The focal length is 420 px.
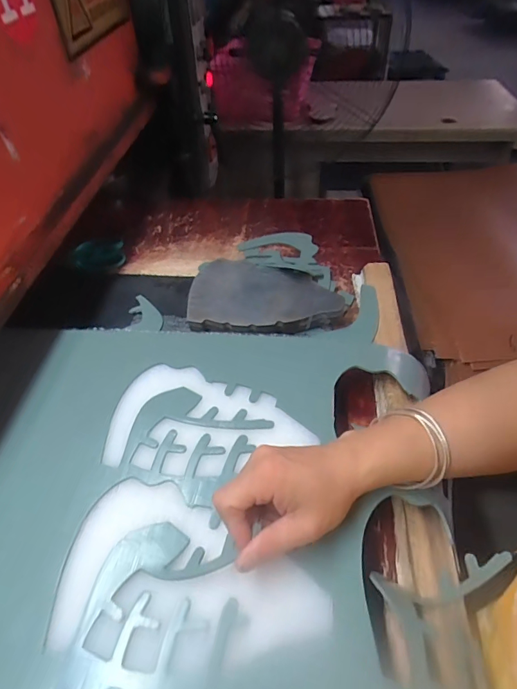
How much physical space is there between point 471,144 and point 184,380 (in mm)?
1826

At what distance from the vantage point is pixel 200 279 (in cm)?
56.1

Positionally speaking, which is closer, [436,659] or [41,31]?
[436,659]

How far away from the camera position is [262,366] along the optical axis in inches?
18.35

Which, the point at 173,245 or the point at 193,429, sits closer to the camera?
the point at 193,429

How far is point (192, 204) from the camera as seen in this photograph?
78.7cm

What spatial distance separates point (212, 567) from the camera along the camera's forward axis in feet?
0.960

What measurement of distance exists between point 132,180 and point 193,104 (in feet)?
0.709

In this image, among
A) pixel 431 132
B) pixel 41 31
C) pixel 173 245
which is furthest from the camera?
pixel 431 132

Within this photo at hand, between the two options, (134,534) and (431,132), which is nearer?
(134,534)

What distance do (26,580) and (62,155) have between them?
47.8 centimetres

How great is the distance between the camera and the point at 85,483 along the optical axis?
1.138 feet

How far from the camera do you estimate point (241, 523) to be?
10.76 inches

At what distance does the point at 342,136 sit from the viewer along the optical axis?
1.590 metres

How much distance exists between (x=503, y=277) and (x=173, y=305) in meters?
1.042

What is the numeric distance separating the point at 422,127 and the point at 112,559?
1.840 m

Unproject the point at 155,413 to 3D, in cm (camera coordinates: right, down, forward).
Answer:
(-9.7, 6.5, 39.5)

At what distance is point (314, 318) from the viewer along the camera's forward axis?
1.652 feet

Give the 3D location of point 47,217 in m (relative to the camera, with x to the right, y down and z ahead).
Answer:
(-0.251, -0.151, 0.498)

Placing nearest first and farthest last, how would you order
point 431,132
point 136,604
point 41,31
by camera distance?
point 136,604 < point 41,31 < point 431,132

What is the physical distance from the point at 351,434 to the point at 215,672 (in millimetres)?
179

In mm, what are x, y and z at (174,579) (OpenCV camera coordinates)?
(-58, 163, 291)

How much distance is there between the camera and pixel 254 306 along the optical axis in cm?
52.0
